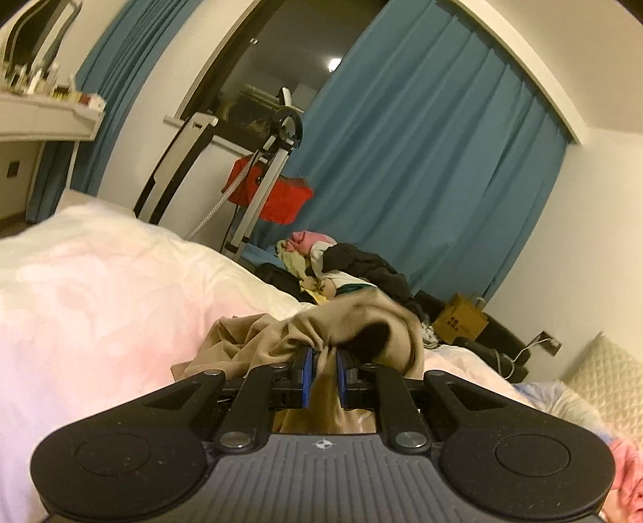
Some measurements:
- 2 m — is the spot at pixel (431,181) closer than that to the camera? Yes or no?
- Yes.
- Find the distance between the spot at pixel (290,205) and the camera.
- The spot at pixel (290,205) appears at a camera distance of 1.21 m.
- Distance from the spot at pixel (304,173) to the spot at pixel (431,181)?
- Going straight from the spot at pixel (431,181) to the spot at pixel (304,173) covers 0.74 m.
